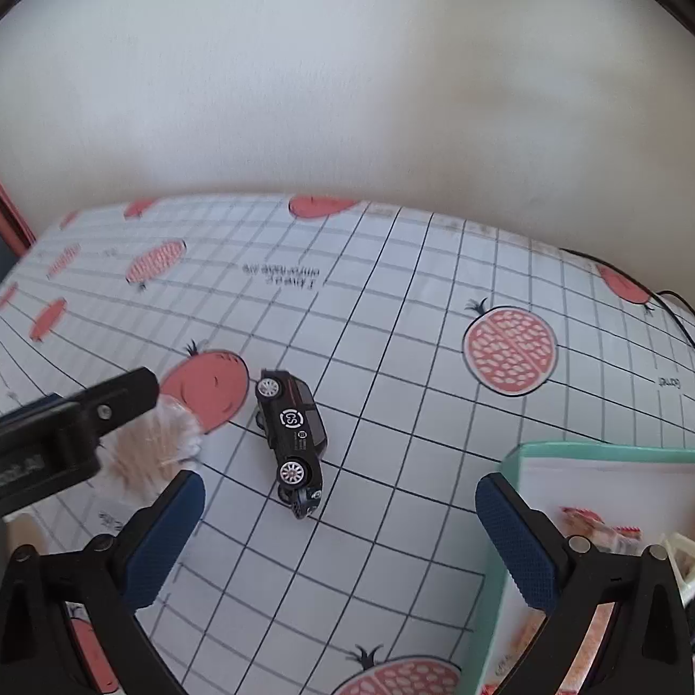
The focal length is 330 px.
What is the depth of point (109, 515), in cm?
16.2
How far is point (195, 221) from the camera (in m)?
0.31
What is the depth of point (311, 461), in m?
0.14
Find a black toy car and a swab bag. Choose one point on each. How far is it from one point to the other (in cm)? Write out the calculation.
Black toy car: at (292, 438), depth ≈ 14.3 cm
Swab bag: at (154, 438), depth ≈ 15.3 cm
Gap in the image plane ≈ 7.7 cm
Depth gap = 15.3 - 14.3 = 1.0 cm
Distance = √(gap in the image plane² + depth gap²) = √(7.7² + 1.0²) = 7.8 cm
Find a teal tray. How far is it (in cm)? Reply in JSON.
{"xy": [615, 455], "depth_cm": 12.0}
